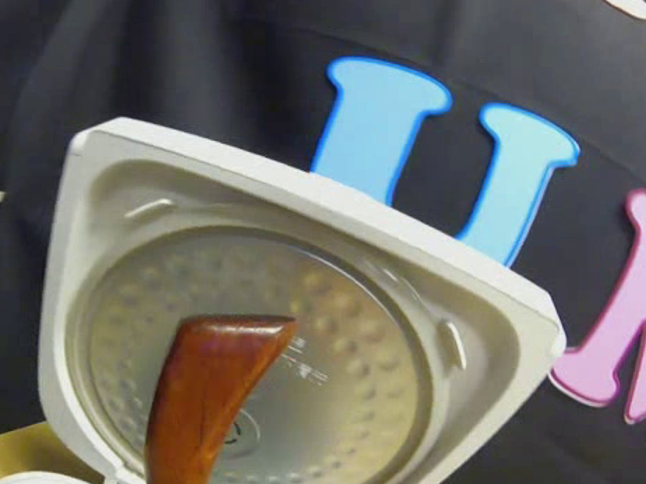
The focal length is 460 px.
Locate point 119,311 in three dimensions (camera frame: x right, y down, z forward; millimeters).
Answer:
(-96, 37, 194)

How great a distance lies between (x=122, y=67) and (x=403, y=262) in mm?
556

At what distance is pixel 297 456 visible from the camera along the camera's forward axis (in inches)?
8.03

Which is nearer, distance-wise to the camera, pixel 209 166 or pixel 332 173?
pixel 209 166

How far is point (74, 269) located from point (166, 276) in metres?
0.04

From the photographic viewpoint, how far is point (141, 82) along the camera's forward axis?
21.46 inches

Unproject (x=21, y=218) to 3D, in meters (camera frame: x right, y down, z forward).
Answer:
(-0.437, -0.056, 0.553)

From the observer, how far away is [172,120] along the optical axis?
55.5 cm

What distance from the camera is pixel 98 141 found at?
16.0 centimetres

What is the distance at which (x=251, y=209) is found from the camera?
17.2cm

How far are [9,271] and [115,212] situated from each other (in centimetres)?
54.5

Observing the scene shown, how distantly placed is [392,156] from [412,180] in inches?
1.62

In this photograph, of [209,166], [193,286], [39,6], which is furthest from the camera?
[39,6]

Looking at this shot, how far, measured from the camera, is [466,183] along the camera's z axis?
21.87 inches

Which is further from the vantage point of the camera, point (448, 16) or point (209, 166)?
point (448, 16)

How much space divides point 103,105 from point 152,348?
0.50 m

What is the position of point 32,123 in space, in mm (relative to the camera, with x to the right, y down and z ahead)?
(-405, -221, 540)

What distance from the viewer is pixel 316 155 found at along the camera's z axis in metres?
0.57

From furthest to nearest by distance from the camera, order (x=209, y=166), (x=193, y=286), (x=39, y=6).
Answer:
(x=39, y=6) > (x=193, y=286) > (x=209, y=166)

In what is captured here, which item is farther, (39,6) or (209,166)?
(39,6)

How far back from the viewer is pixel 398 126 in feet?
1.85

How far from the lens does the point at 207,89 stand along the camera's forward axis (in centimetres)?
55.3

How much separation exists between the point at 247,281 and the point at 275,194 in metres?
0.05
